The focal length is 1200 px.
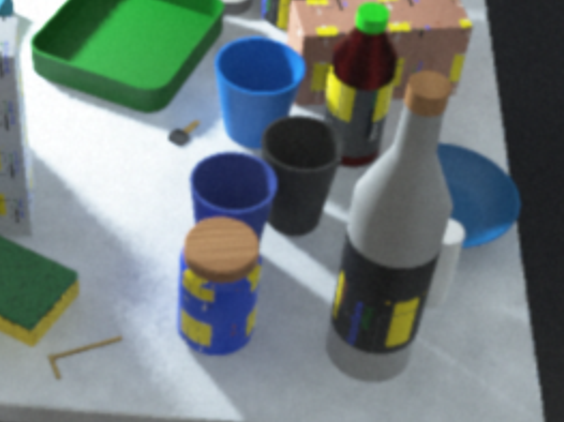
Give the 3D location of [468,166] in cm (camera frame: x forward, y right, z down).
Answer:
(121.2, 18.6, -4.5)

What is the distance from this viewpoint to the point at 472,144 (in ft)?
4.130

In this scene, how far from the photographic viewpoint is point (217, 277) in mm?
960

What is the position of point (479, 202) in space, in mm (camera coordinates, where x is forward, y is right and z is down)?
(1193, 194, -8)

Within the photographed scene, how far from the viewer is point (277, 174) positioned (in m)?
1.082

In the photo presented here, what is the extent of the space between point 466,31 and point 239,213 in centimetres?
37.0

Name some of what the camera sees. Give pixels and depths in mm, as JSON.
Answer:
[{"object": "bottle", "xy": [393, 243], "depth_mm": 907}, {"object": "jar", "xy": [217, 285], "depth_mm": 968}]

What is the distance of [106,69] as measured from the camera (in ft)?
4.224

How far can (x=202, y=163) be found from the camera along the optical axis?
1.062 m

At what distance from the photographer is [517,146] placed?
2.375 metres

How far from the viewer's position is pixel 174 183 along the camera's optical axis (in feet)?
3.874

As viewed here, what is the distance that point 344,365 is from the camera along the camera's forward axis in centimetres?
102.9
